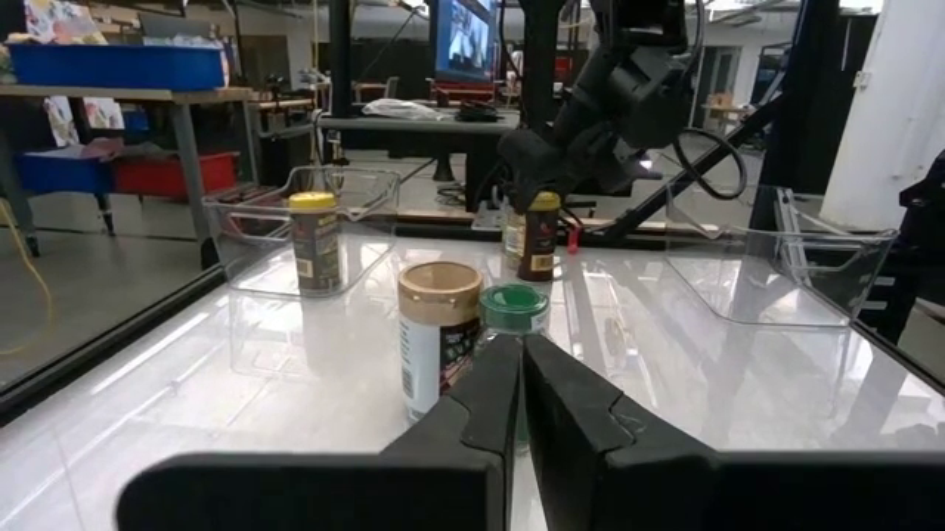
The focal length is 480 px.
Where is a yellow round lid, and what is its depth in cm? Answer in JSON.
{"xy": [306, 199], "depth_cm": 52.4}
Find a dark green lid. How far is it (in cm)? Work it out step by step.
Pixel: (513, 304)
Edge pixels: (480, 309), (547, 309)
Size in the image = 547 - 480 = 67 px
Physical size ~ 3.9 cm
Distance from the camera = focal length * physical size / size in the image = 480 * 3.9 / 67 = 27.9 cm
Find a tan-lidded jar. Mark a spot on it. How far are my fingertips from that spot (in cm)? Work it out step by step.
Where the fingertips would meet: pixel (520, 355), depth ~ 11.0 cm
Tan-lidded jar: pixel (440, 285), depth ~ 32.0 cm
Forward = object depth - fingertip depth = 32.0 - 11.0 = 21.0 cm
Right of the fingertips ~ -3.4 cm
Down from the fingertips ~ -1.0 cm
Total distance = sqrt(forward**2 + right**2 + down**2) = sqrt(21.0**2 + (-3.4)**2 + (-1.0)**2) = 21.3 cm
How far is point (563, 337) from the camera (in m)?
0.489
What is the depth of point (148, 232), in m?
3.536
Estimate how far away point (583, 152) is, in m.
0.460
